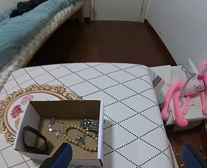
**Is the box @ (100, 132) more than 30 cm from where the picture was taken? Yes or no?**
No.

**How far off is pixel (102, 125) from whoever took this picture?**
22.6 cm.

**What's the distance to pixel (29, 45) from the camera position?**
66.9 cm.

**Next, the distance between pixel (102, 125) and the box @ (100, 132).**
1.3 cm.

